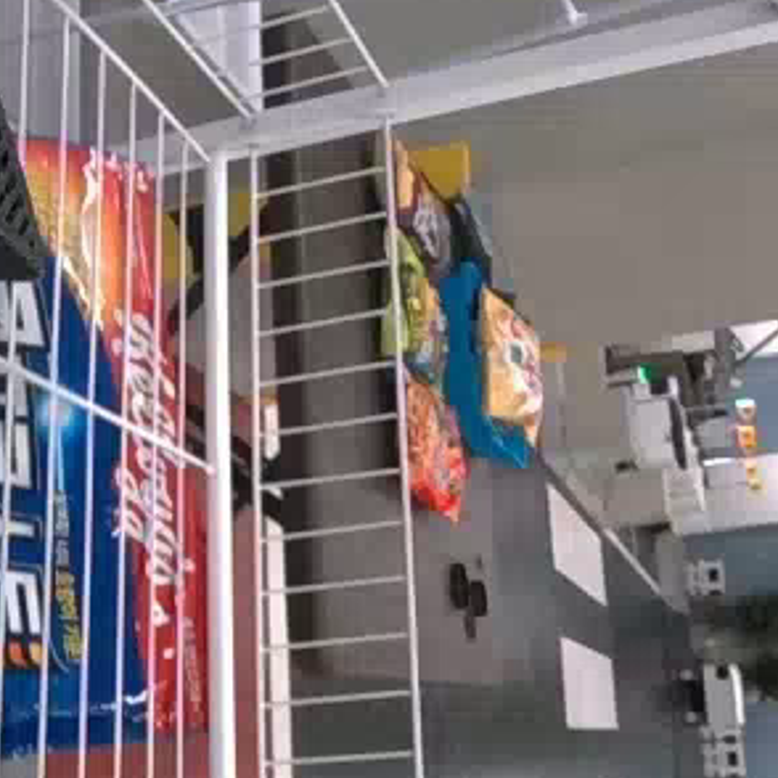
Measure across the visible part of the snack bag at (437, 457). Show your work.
Physical size ≈ 16.1 cm
Opposite edges: (433, 391), (441, 512)
Size in pixels = √((441 − 433)² + (512 − 391)²) = 121 px
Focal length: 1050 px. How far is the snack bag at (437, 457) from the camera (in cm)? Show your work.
Depth = focal length × physical size ÷ size in pixels = 1050 × 16.1 ÷ 121 = 139.7 cm
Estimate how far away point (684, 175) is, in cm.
172.3
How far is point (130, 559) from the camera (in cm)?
47.5
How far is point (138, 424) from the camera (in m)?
0.48
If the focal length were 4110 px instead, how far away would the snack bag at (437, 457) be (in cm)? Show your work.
Depth = focal length × physical size ÷ size in pixels = 4110 × 16.1 ÷ 121 = 546.9 cm
